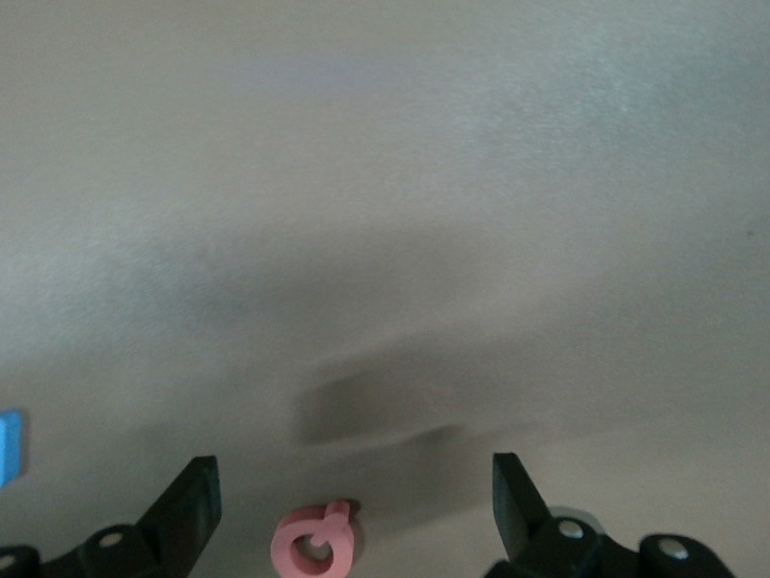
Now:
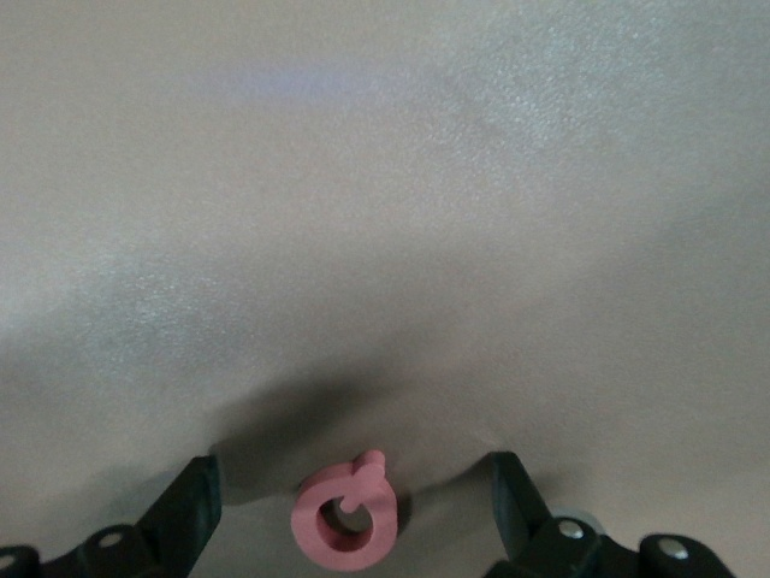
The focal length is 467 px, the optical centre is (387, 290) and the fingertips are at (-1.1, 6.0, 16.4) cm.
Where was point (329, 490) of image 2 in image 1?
[302, 528]
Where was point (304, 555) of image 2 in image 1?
[278, 574]
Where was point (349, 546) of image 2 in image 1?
[315, 569]
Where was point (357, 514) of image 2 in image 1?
[323, 548]
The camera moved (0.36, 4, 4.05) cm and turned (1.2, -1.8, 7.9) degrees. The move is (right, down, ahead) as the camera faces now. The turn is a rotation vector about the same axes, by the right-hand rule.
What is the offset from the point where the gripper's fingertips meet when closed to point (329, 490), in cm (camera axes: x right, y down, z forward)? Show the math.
Match in image 1: (302, 528)
Lens distortion: small
Without the rotation = (302, 528) rotated by (-1.2, 1.8, -7.9) degrees = (351, 548)
Disparity in y = 548 − 490 = 58 px
Pixels from centre = 548 − 290 = 258 px
Depth = (focal length × move down − pixels from centre × move ahead) / disparity = (467 × 4 − 258 × 4.05) / 58 = (1868 − 1044.9) / 58 = 823.1 / 58 = 14.2 cm
Right of the camera = (x − centre x) × depth / focal length = (329 − 387) × 14.2 / 467 = -1.8 cm
Down from the camera = (y − centre y) × depth / focal length = (490 − 290) × 14.2 / 467 = 6.1 cm
From the fingertips = (right, down, depth) − fingertips = (-1.8, 6.1, 14.2) − (-1.1, 6.0, 16.4) = (-0.7, 0.1, -2.2) cm
Is that point where the fingertips would close? yes
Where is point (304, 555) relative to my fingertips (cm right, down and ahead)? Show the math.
Match in image 1: (278, 574)
Lens distortion: small
Without the rotation = (278, 574) rotated by (-1.2, 1.8, -7.9) degrees = (333, 597)
Disparity in y = 597 − 555 = 42 px
Pixels from centre = 597 − 290 = 307 px
Depth = (focal length × move down − pixels from centre × move ahead) / disparity = (467 × 4 − 307 × 4.05) / 42 = (1868 − 1243.35) / 42 = 624.65 / 42 = 14.9 cm
Right of the camera = (x − centre x) × depth / focal length = (304 − 387) × 14.9 / 467 = -2.6 cm
Down from the camera = (y − centre y) × depth / focal length = (555 − 290) × 14.9 / 467 = 8.5 cm
From the fingertips = (right, down, depth) − fingertips = (-2.6, 8.5, 14.9) − (-1.1, 6.0, 16.4) = (-1.5, 2.5, -1.5) cm
Is that point where the fingertips would close? no
